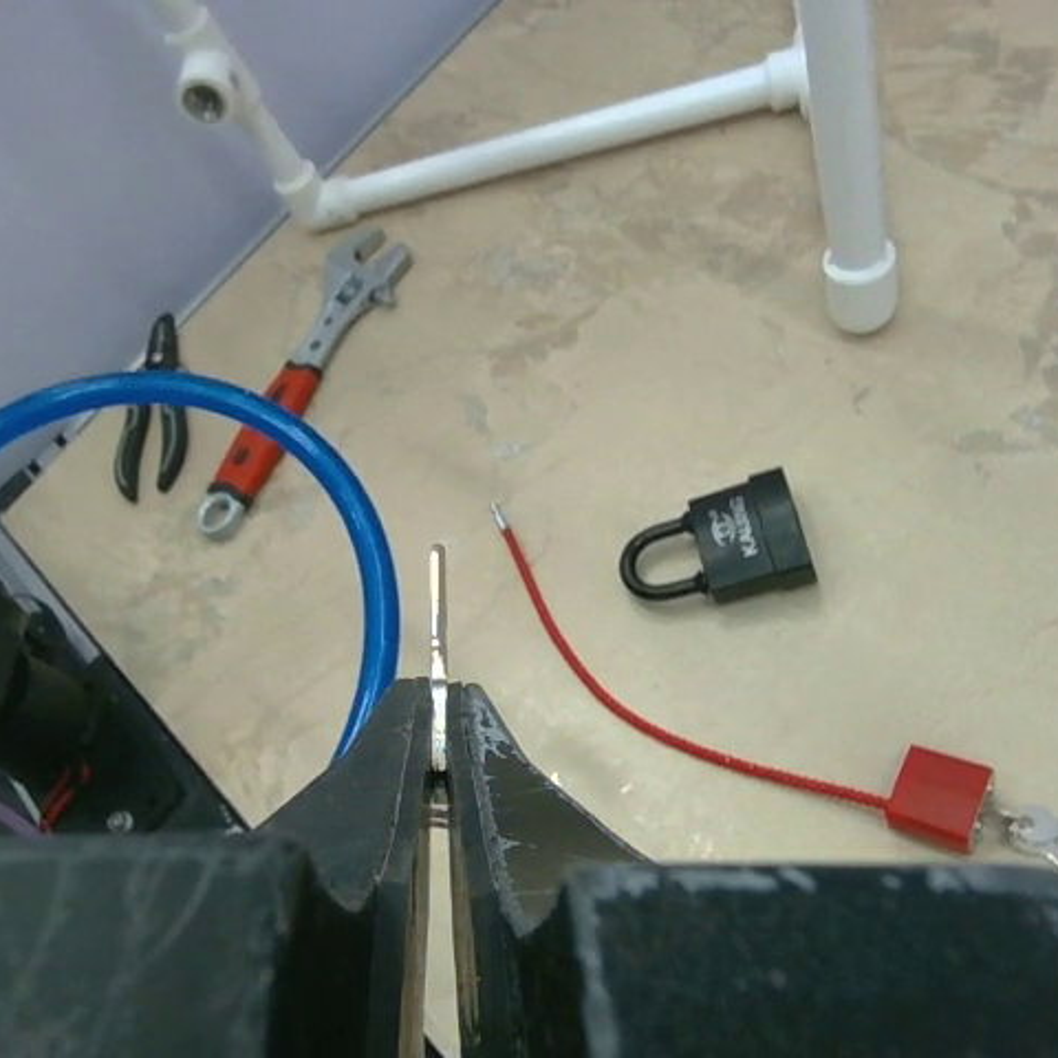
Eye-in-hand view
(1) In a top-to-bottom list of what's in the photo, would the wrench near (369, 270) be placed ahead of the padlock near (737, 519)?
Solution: yes
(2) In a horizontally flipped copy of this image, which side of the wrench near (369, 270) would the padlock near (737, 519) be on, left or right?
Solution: left
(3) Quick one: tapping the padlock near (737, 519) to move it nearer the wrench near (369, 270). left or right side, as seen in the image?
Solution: right
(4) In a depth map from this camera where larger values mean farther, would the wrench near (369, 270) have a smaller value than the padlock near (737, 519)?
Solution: no
